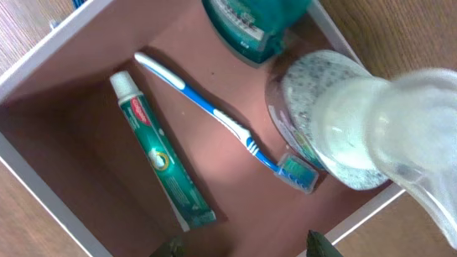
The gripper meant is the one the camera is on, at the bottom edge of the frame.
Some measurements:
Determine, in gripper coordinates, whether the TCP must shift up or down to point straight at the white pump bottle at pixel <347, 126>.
Up
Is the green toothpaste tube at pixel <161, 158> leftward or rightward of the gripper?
Left
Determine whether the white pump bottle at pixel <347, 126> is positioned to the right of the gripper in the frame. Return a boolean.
True
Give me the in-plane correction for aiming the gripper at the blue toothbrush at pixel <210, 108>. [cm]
2.2 centimetres left, then 0.6 centimetres up
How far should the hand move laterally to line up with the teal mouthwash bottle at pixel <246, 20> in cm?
0.5 centimetres right
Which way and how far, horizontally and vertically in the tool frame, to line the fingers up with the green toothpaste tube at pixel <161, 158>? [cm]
6.2 centimetres left, then 3.0 centimetres down
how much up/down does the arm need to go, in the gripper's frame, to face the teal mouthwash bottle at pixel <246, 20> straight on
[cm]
7.4 centimetres up
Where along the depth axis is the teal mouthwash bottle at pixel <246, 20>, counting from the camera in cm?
About 13.9 centimetres
